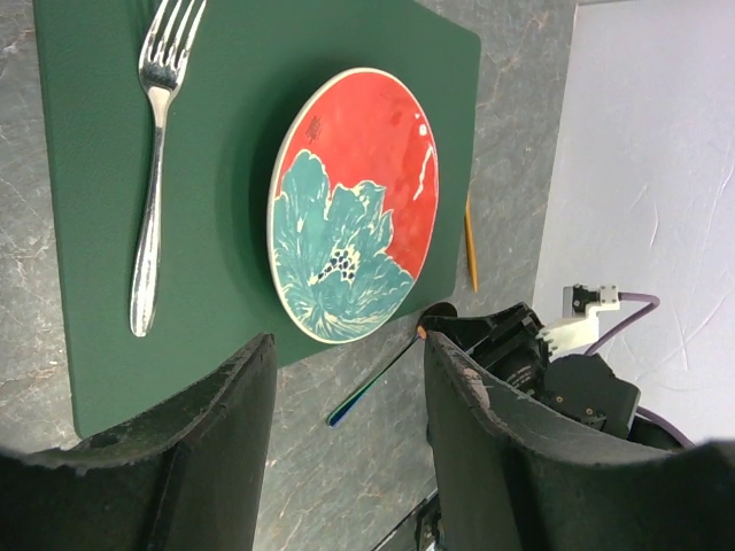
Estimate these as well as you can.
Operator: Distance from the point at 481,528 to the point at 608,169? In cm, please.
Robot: ~86.1 cm.
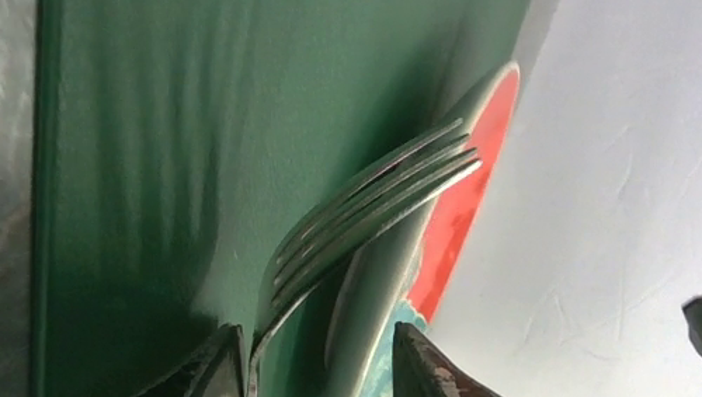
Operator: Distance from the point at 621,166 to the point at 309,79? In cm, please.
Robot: ~75.9 cm.
